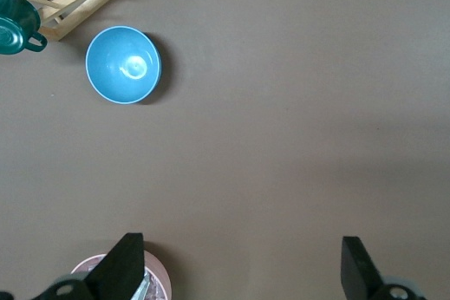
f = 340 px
- What's the distance from my viewpoint to the blue bowl located at (x=124, y=63), in cm?
= 62.0
- To pick up the blue bowl located at (x=124, y=63), how wide is it across, in cm?
= 13.3
